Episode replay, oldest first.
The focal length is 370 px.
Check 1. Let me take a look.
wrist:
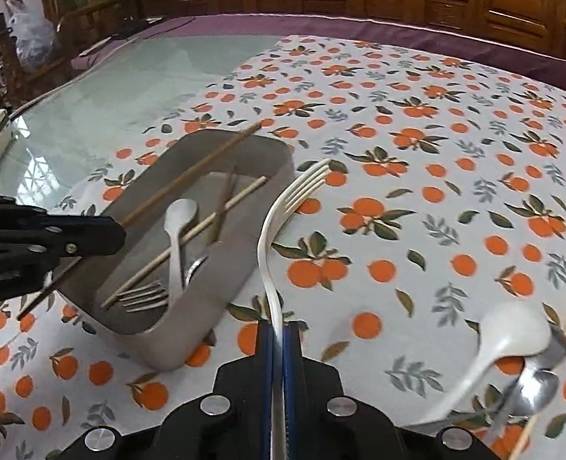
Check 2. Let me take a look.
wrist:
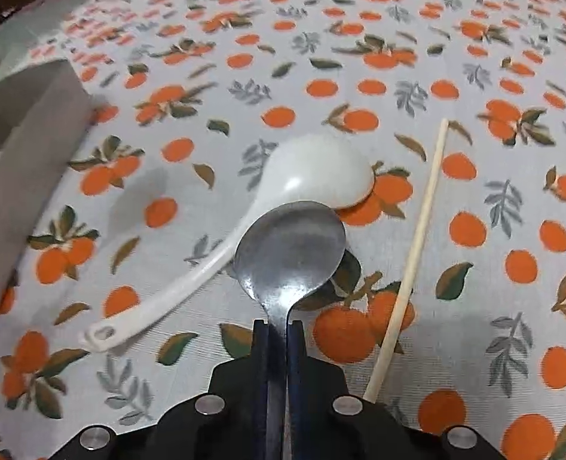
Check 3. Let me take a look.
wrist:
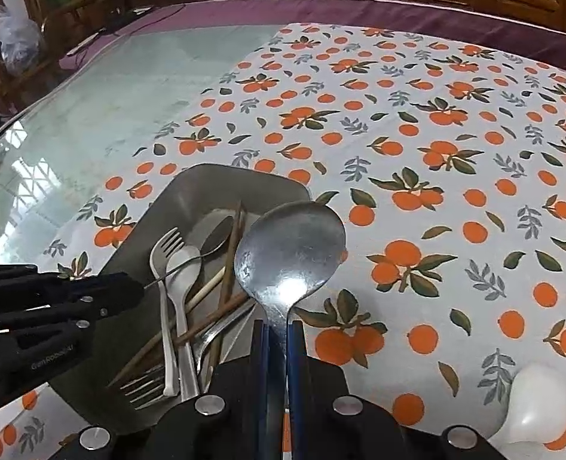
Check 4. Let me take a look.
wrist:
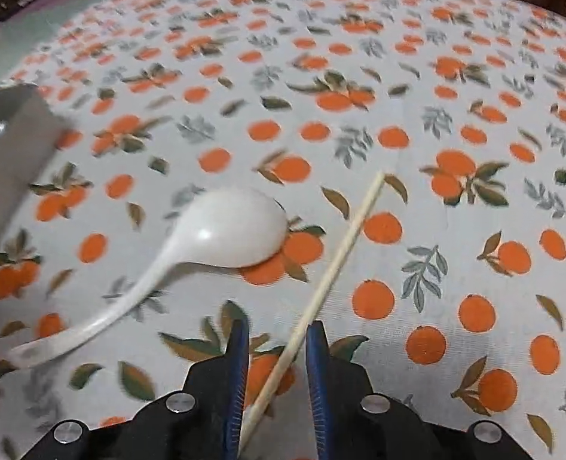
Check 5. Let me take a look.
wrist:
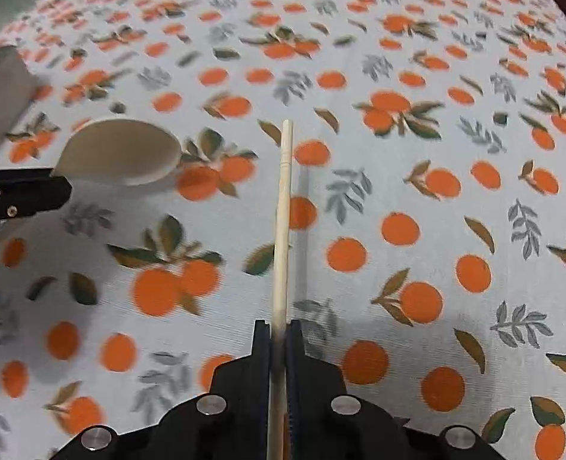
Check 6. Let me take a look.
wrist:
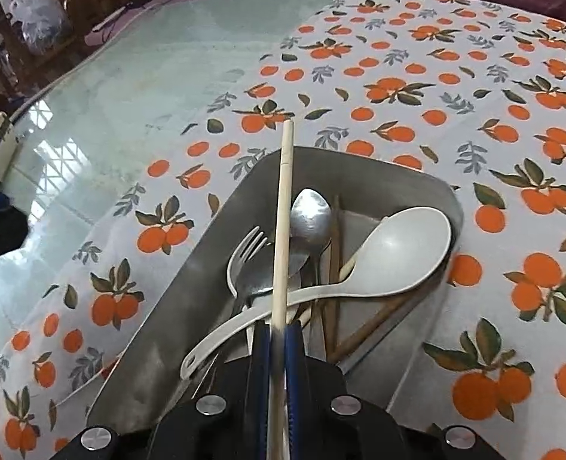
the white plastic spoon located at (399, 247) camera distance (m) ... 0.20
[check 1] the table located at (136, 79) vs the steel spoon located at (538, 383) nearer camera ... steel spoon
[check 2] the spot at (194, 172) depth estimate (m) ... 0.21
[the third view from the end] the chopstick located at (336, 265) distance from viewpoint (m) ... 0.18
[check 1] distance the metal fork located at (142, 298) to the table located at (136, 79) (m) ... 0.58
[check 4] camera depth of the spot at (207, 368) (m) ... 0.09
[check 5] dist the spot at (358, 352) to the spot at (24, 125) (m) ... 0.31
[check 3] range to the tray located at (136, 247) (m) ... 0.27
